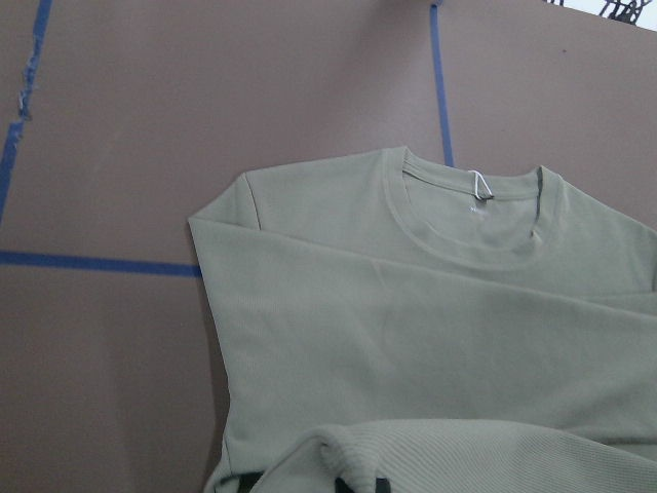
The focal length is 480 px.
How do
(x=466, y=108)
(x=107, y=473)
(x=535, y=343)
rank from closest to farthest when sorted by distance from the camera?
(x=107, y=473), (x=535, y=343), (x=466, y=108)

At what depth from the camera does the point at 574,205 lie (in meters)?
0.527

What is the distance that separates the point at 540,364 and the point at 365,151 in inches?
10.38

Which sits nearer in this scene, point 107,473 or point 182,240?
point 107,473

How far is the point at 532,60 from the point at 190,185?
1.463 ft

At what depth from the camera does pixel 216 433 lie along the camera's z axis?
1.173 feet

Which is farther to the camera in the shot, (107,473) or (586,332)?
(586,332)

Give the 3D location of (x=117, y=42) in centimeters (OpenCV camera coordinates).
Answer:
(-19.7, -19.2, 44.3)

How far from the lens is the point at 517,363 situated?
444 millimetres

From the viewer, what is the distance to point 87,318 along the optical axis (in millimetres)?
360

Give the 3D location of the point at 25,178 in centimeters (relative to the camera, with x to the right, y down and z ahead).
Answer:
(-24.4, -5.7, 38.2)

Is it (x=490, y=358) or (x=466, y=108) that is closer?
(x=490, y=358)

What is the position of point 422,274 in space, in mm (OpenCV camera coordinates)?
(87, 24, 447)

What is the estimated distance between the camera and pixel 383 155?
1.573 ft

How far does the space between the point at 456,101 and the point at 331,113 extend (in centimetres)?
15.1

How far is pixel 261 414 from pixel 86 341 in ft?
0.464

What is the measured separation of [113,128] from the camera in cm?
41.5

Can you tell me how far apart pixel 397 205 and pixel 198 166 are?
0.623 ft

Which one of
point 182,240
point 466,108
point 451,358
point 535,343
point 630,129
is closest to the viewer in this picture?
point 182,240

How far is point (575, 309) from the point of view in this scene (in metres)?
0.480

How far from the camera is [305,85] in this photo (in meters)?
0.483

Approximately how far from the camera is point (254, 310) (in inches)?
15.50
